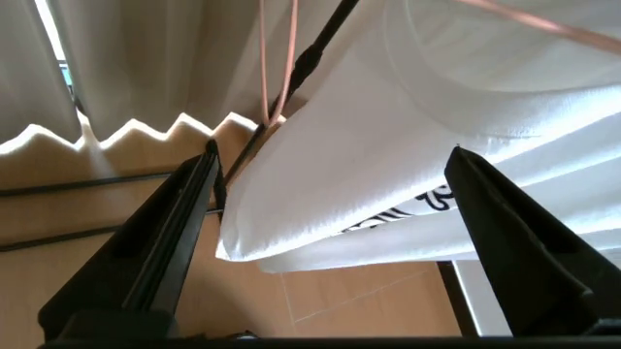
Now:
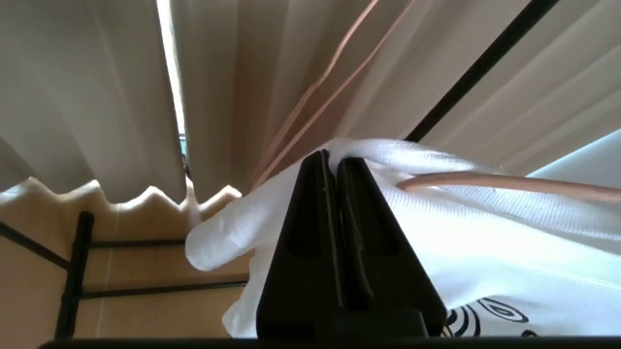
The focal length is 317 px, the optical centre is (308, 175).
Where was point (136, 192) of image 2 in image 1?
[11, 132]
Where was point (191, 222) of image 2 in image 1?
[93, 162]
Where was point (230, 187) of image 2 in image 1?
[136, 121]
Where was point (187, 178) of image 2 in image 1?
[80, 114]
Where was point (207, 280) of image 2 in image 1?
[121, 222]
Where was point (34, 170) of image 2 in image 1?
out of view
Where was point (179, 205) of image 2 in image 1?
[73, 144]
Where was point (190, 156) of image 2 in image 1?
[79, 87]
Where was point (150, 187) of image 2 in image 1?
[31, 126]
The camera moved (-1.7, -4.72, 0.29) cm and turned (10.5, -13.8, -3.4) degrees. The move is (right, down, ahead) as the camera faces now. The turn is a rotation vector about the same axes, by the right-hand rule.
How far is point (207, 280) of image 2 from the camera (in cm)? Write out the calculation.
Match in image 1: (121, 222)
Lens distortion: small
With the camera's turn undone = (121, 222) rotated by (-10.5, 13.8, 3.4) degrees = (204, 267)
Parallax in y = 267 − 280 = -13 px
Pixels from centre = 267 − 175 = 92 px
Depth = (focal length × move down − pixels from centre × move ahead) ÷ parallax = (317 × (-4.72) − 92 × 0.29) ÷ (-13) = (-1496.24 − 26.68) ÷ (-13) = -1522.92 ÷ (-13) = 117.1 cm
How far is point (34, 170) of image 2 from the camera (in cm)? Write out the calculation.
Match in image 1: out of view, so can't triangulate
Depth by eye ≈ 100.9 cm
